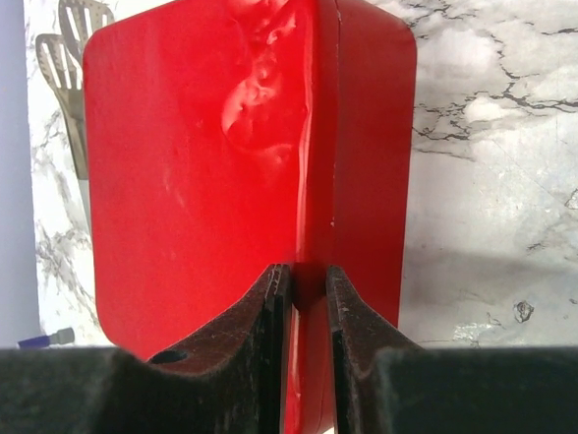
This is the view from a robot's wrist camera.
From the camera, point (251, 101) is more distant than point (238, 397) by 9.5 centimeters.
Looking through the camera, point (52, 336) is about 51.8 centimeters away.
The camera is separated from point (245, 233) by 16.4 centimeters.
